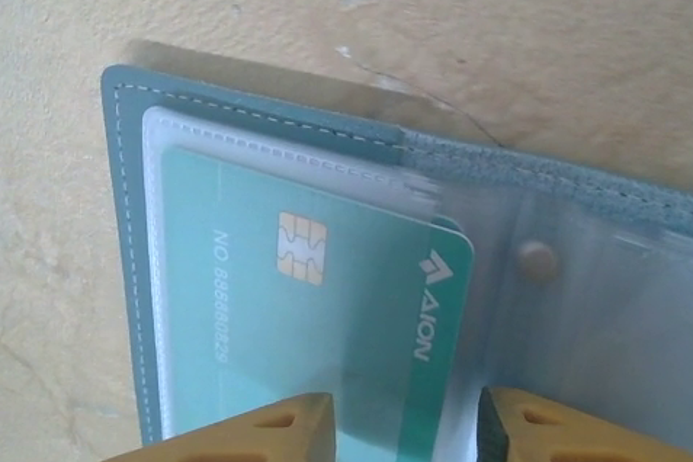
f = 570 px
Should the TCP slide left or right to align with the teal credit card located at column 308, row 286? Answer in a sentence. With respect to the fingers, the teal credit card located at column 308, row 286 is located on the left.
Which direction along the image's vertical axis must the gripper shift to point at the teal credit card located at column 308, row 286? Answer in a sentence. To point straight at the teal credit card located at column 308, row 286, the robot's hand shifts in its camera picture up.
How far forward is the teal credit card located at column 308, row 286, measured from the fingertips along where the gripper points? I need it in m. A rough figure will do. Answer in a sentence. Ignoring sideways offset, the teal credit card located at column 308, row 286 is ahead of the fingertips along the tool axis by 0.01 meters.
